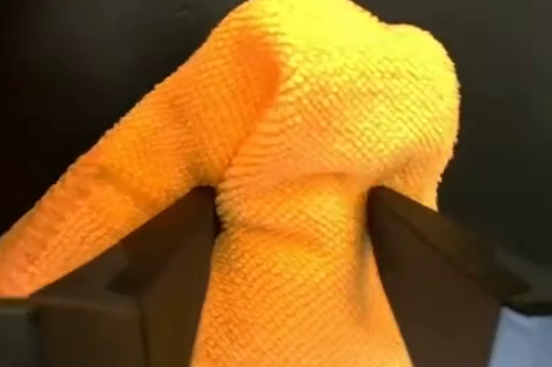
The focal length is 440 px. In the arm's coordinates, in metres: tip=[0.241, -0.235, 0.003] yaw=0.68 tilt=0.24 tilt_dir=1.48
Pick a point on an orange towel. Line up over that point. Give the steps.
Orange towel: pixel (287, 247)
Going straight down, the gripper lands at: (291, 206)
Offset right in the image ≈ -0.004 m
Offset up in the image ≈ -0.005 m
Image right, in the arm's axes = (cos(yaw), sin(yaw)) = (cos(0.68), sin(0.68)) = (0.778, 0.629)
Image up, in the arm's axes = (-sin(yaw), cos(yaw)) = (-0.629, 0.778)
Move = offset right × image right + offset up × image up = -0.004 × (0.778, 0.629) + (-0.005) × (-0.629, 0.778) = (0.000, -0.006) m
Target = tip + move = (0.241, -0.235) + (0.000, -0.006) = (0.241, -0.241) m
Length of the move = √(0.000² + (-0.006)²) = 0.006 m
Already lined up (within 0.02 m)? 0.006 < 0.02, so yes
